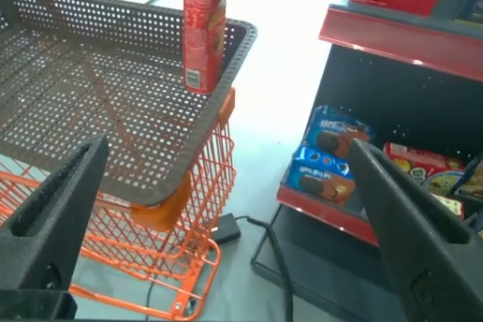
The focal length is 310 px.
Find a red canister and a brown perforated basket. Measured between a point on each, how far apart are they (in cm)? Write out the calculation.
Red canister: pixel (206, 39), depth ~ 41.8 cm
Brown perforated basket: pixel (43, 104), depth ~ 47.8 cm
Offset in the image plane ~ 26.3 cm
Depth offset = 47.8 - 41.8 = 6.0 cm
Straight-line distance = sqrt(offset in the image plane**2 + depth offset**2) = sqrt(26.3**2 + 6.0**2) = 27.0 cm
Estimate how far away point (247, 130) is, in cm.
148.0
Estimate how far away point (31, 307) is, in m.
0.06
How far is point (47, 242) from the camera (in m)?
0.08
